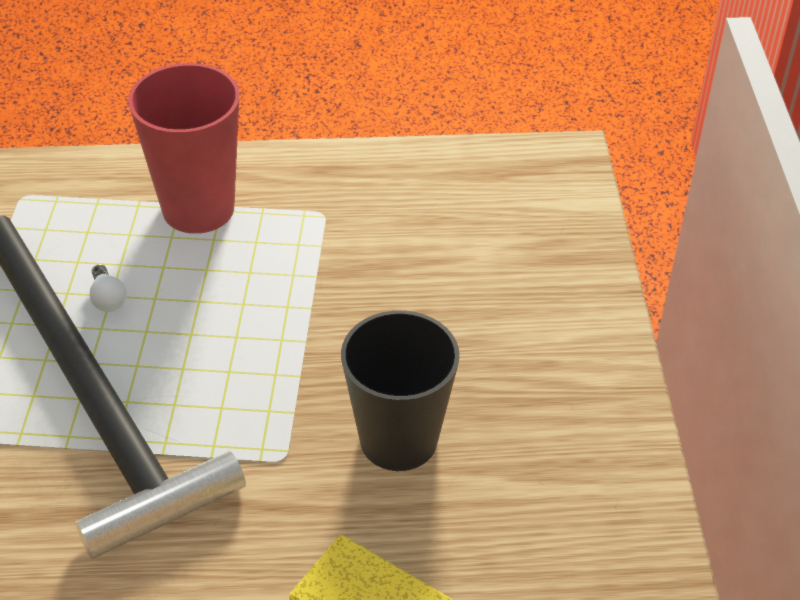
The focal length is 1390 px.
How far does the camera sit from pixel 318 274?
108.0 cm

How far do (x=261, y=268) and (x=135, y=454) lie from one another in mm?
213

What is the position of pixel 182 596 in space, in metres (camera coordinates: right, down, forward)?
(-0.138, 0.188, 0.882)

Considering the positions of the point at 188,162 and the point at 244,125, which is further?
the point at 244,125

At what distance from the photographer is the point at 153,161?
1.05 metres

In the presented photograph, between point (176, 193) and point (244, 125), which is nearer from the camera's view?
point (176, 193)

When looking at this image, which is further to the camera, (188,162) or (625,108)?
(625,108)

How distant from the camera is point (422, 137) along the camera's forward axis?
1195 mm

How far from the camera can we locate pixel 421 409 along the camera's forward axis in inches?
35.10

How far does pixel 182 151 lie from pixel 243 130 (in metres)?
1.59

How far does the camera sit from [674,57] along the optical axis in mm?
2769

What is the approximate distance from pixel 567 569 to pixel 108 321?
0.39m

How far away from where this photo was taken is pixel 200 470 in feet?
3.00

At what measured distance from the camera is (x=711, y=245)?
3.966ft

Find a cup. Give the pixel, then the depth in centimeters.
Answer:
[399, 369], 95.9 centimeters

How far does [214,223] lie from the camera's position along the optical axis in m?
1.10

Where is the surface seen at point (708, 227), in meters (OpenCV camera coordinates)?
(0.270, -0.064, 1.216)

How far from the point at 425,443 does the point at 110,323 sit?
27.0cm

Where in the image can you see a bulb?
(106,290)
